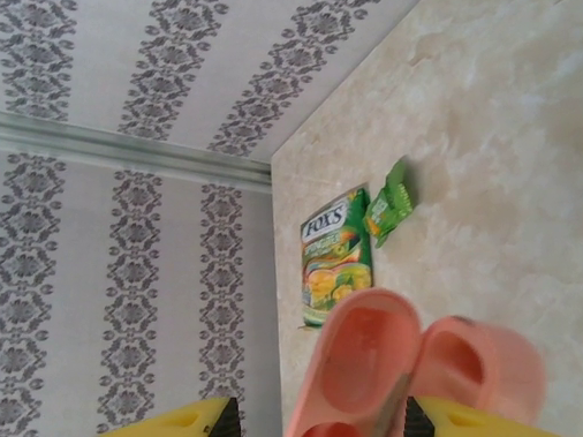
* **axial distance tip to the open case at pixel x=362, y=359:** 1.3 cm
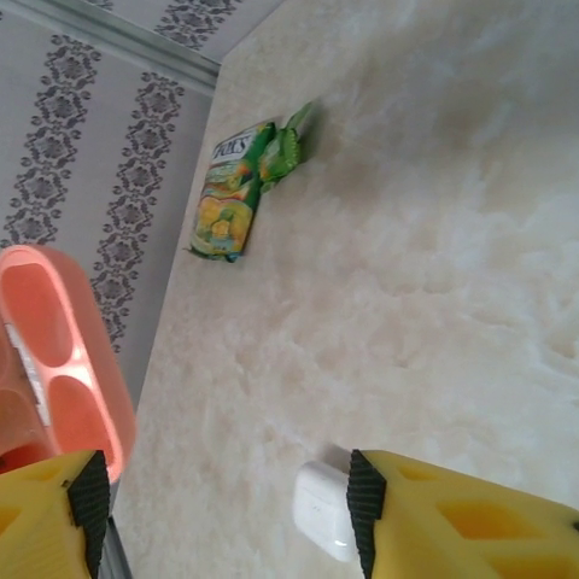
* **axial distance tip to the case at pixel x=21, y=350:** 3.4 cm
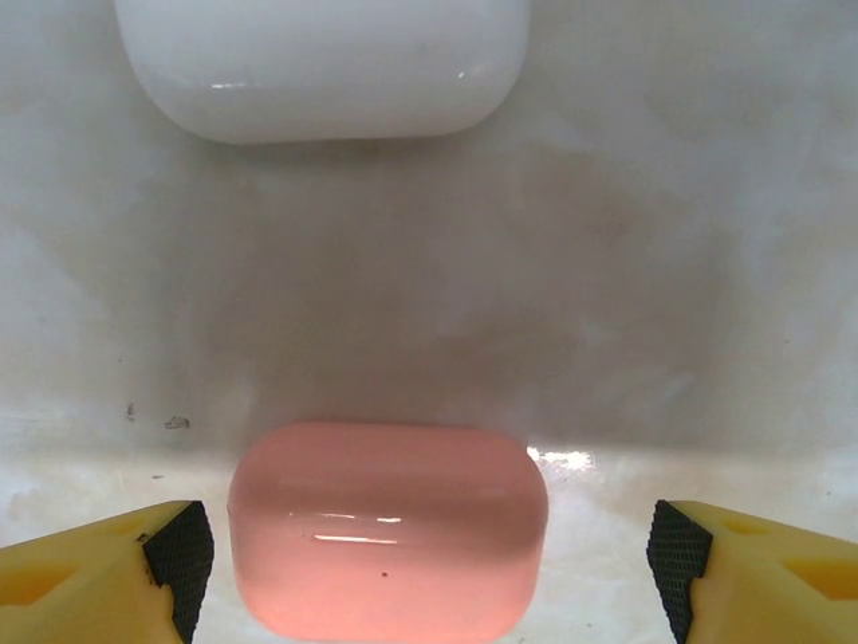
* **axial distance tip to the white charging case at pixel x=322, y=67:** 1.1 cm
